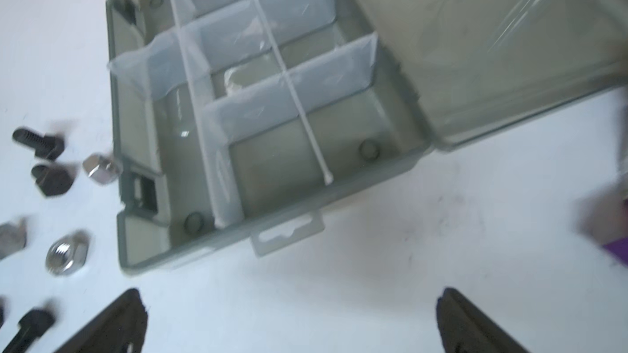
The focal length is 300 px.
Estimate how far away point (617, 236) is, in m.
0.178
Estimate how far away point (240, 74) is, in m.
0.272
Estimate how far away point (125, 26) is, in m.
0.287
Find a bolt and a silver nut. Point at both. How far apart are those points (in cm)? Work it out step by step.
Bolt: at (47, 145), depth ~ 26.4 cm
Silver nut: at (68, 252), depth ~ 23.1 cm
Gap across the image ~ 8.8 cm
Depth gap = 26.4 - 23.1 = 3.3 cm
Straight-line distance = sqrt(gap across the image**2 + depth gap**2) = sqrt(8.8**2 + 3.3**2) = 9.4 cm
